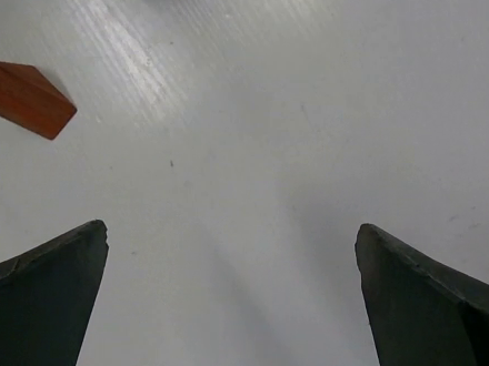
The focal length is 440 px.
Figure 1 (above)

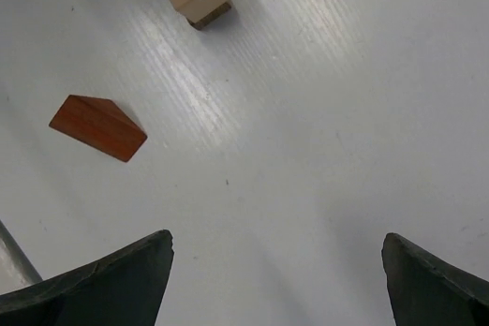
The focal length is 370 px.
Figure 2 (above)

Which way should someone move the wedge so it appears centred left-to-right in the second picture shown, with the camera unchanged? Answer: right
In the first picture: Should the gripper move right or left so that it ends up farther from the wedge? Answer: right
